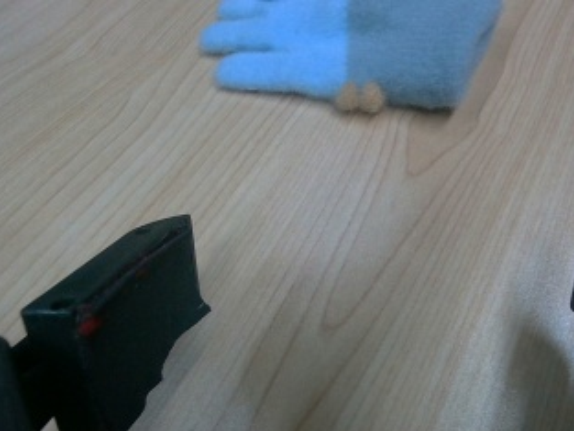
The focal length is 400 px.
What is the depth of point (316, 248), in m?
0.126
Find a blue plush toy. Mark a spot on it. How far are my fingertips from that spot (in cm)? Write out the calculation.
Where the fingertips would meet: at (382, 246), depth ≈ 11.4 cm
Blue plush toy: at (365, 54), depth ≈ 15.3 cm
Ahead = object depth - fingertip depth = 15.3 - 11.4 = 3.9 cm
Right of the fingertips ≈ -0.3 cm
Down from the fingertips ≈ -7.2 cm
Total distance = sqrt(ahead^2 + right^2 + down^2) = sqrt(3.9^2 + (-0.3)^2 + (-7.2)^2) = 8.2 cm
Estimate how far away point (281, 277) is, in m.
0.122
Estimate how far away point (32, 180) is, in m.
0.156
